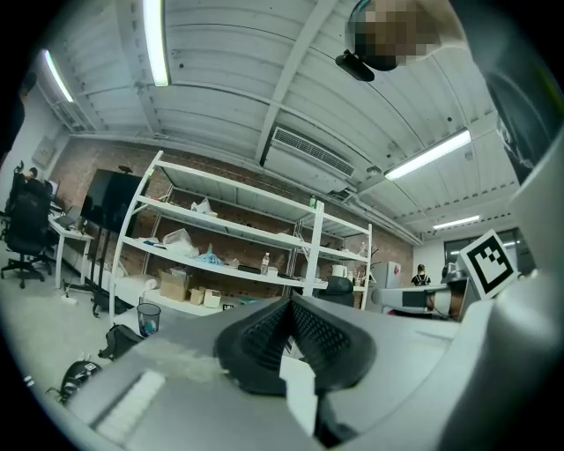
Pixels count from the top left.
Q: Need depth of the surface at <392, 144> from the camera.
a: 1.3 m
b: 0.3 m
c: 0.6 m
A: a
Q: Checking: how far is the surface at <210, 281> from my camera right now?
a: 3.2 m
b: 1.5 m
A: b
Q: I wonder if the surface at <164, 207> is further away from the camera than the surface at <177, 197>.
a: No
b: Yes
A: a
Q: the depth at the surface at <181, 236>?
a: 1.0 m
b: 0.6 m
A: a
